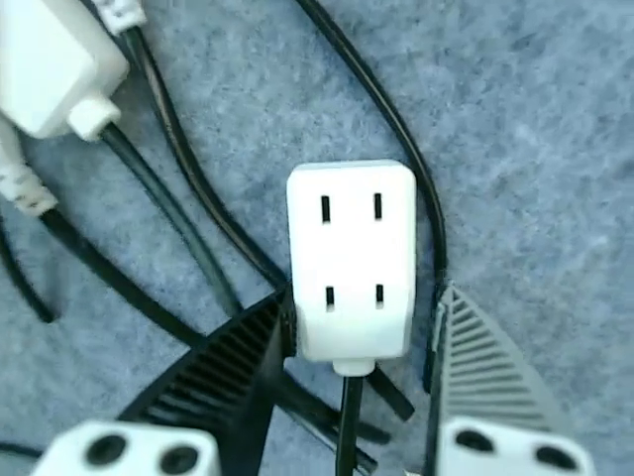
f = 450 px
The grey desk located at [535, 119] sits 109 mm from the camera.
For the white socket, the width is 31 mm.
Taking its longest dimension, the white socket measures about 58 mm.
